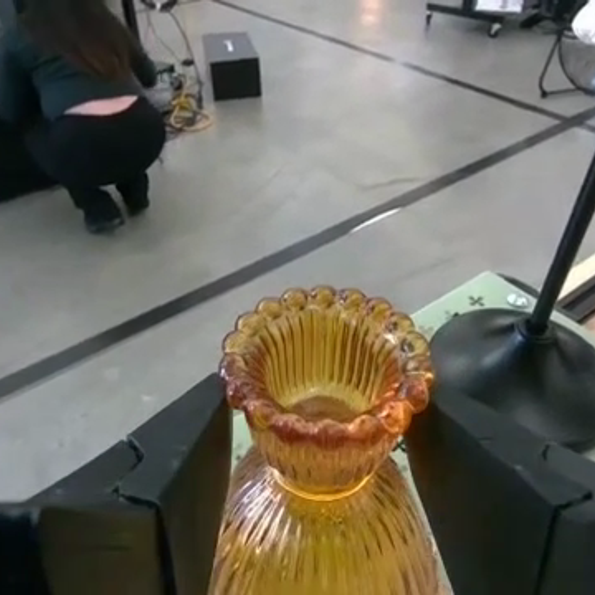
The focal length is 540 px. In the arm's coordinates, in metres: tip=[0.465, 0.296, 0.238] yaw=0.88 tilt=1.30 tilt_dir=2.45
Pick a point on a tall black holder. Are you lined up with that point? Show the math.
Tall black holder: pixel (521, 364)
Where the gripper would land, going straight down: (318, 423)
Offset right in the picture ≈ 0.077 m
Offset up in the picture ≈ 0.061 m
Picture right, in the arm's axes = (cos(yaw), sin(yaw)) = (cos(0.88), sin(0.88)) = (0.637, 0.771)
Picture up, in the arm's axes = (-sin(yaw), cos(yaw)) = (-0.771, 0.637)
Move = offset right × picture right + offset up × picture up = 0.077 × (0.637, 0.771) + 0.061 × (-0.771, 0.637) = (0.002, 0.098) m
New position = tip + move = (0.465, 0.296) + (0.002, 0.098) = (0.467, 0.394) m
Length of the move = √(0.002² + 0.098²) = 0.098 m
Lined up (within 0.02 m)? 0.098 ≥ 0.02, so no
